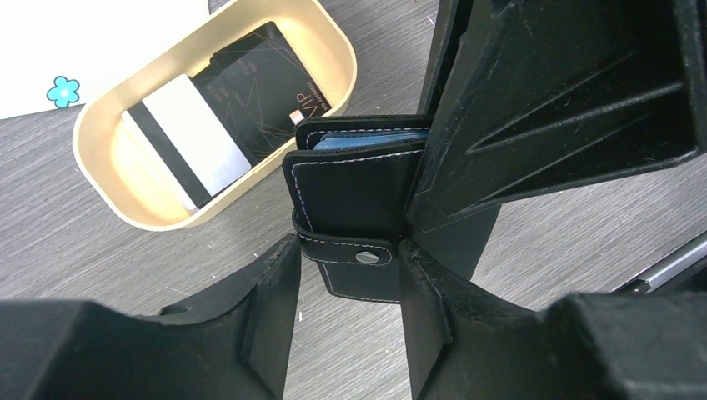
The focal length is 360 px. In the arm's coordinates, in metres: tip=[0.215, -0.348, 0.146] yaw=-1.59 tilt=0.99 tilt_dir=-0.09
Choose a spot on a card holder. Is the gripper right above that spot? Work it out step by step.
Card holder: pixel (350, 187)
Going straight down, the gripper lands at: (347, 245)
Error right in the image ≈ -0.001 m
Error up in the image ≈ 0.019 m
Image right, in the arm's axes = (cos(yaw), sin(yaw)) = (cos(-1.59), sin(-1.59)) = (-0.019, -1.000)
Image up, in the arm's axes = (-sin(yaw), cos(yaw)) = (1.000, -0.019)
Move = error right · image right + error up · image up = -0.001 · (-0.019, -1.000) + 0.019 · (1.000, -0.019) = (0.019, 0.001) m
Goal = tip + move = (0.215, -0.348) + (0.019, 0.001) = (0.234, -0.347) m
Length of the move = √(0.019² + 0.001²) = 0.019 m
Lined up (within 0.02 m)? 0.019 < 0.02, so yes
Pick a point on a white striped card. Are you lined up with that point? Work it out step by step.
White striped card: pixel (188, 125)
Going straight down, the gripper lands at: (347, 245)
Error right in the image ≈ -0.105 m
Error up in the image ≈ 0.084 m
Image right, in the arm's axes = (cos(yaw), sin(yaw)) = (cos(-1.59), sin(-1.59)) = (-0.019, -1.000)
Image up, in the arm's axes = (-sin(yaw), cos(yaw)) = (1.000, -0.019)
Move = error right · image right + error up · image up = -0.105 · (-0.019, -1.000) + 0.084 · (1.000, -0.019) = (0.086, 0.103) m
Goal = tip + move = (0.215, -0.348) + (0.086, 0.103) = (0.301, -0.245) m
Length of the move = √(0.086² + 0.103²) = 0.134 m
Lined up (within 0.02 m)? 0.134 ≥ 0.02, so no
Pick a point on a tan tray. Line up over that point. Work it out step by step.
Tan tray: pixel (103, 146)
Going straight down, the gripper lands at: (347, 245)
Error right in the image ≈ -0.160 m
Error up in the image ≈ 0.067 m
Image right, in the arm's axes = (cos(yaw), sin(yaw)) = (cos(-1.59), sin(-1.59)) = (-0.019, -1.000)
Image up, in the arm's axes = (-sin(yaw), cos(yaw)) = (1.000, -0.019)
Move = error right · image right + error up · image up = -0.160 · (-0.019, -1.000) + 0.067 · (1.000, -0.019) = (0.070, 0.159) m
Goal = tip + move = (0.215, -0.348) + (0.070, 0.159) = (0.285, -0.189) m
Length of the move = √(0.070² + 0.159²) = 0.174 m
Lined up before moving (within 0.02 m)? 0.174 ≥ 0.02, so no
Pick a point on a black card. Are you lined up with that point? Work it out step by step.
Black card: pixel (262, 79)
Going straight down, the gripper lands at: (347, 245)
Error right in the image ≈ -0.054 m
Error up in the image ≈ 0.121 m
Image right, in the arm's axes = (cos(yaw), sin(yaw)) = (cos(-1.59), sin(-1.59)) = (-0.019, -1.000)
Image up, in the arm's axes = (-sin(yaw), cos(yaw)) = (1.000, -0.019)
Move = error right · image right + error up · image up = -0.054 · (-0.019, -1.000) + 0.121 · (1.000, -0.019) = (0.122, 0.052) m
Goal = tip + move = (0.215, -0.348) + (0.122, 0.052) = (0.337, -0.296) m
Length of the move = √(0.122² + 0.052²) = 0.133 m
Lined up (within 0.02 m)? 0.133 ≥ 0.02, so no
